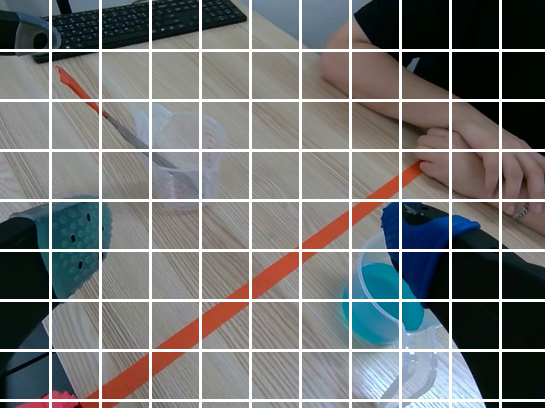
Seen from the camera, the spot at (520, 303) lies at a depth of 6.4 cm.
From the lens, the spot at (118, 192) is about 40.5 cm away.
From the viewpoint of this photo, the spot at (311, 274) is 37.3 cm away.
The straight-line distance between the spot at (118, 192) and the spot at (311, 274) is 25.1 cm.
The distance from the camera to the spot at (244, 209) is 41.6 cm.
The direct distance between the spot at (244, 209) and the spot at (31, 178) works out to 26.2 cm.
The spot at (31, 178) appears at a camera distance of 40.0 cm.
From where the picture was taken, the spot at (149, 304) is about 32.9 cm away.
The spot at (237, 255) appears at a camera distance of 37.6 cm.
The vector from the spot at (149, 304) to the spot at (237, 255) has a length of 10.3 cm.
